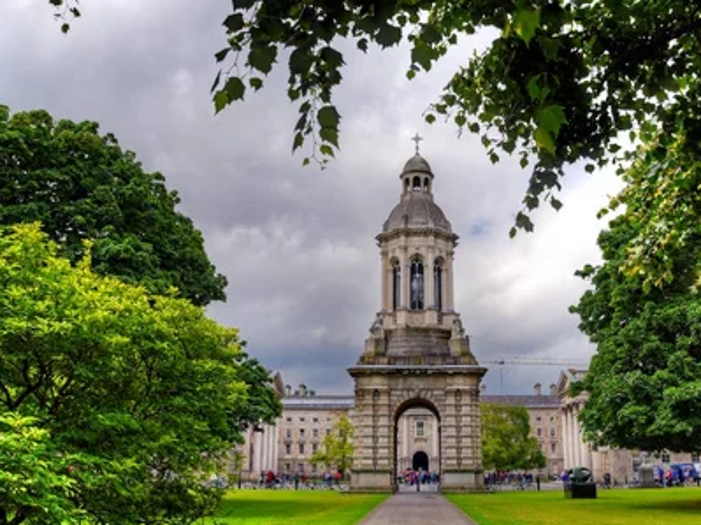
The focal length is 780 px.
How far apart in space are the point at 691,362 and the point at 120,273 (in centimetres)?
2166

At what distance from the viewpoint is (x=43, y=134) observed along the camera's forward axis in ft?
98.1

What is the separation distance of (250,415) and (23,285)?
79.6ft

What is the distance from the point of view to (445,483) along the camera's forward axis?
52451 mm

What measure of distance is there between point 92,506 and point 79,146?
2015cm

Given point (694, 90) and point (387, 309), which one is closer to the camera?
point (694, 90)

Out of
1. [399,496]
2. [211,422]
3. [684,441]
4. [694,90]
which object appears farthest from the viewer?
[399,496]

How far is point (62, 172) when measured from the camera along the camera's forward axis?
2935 cm

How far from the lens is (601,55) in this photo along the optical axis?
883 cm

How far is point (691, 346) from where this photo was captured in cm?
3067

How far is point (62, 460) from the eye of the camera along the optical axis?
40.3ft

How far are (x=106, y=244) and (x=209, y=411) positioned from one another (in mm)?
12961

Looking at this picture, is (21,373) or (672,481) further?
(672,481)

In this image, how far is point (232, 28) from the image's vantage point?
487 cm

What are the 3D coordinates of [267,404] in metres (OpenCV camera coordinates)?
(-3.95, 6.89, 38.39)

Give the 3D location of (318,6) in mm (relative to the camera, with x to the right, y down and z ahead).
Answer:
(-200, -1650, 4971)

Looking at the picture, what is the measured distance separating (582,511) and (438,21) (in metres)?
25.4

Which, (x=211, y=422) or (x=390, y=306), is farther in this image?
(x=390, y=306)

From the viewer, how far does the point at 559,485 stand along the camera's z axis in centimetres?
7541

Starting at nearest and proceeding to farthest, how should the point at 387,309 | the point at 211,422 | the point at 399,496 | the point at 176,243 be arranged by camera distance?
the point at 211,422 → the point at 176,243 → the point at 399,496 → the point at 387,309

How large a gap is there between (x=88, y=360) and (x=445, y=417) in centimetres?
4142

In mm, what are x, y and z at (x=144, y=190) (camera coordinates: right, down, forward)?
(-8249, -2929, 32099)

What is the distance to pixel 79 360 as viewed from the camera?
14213mm
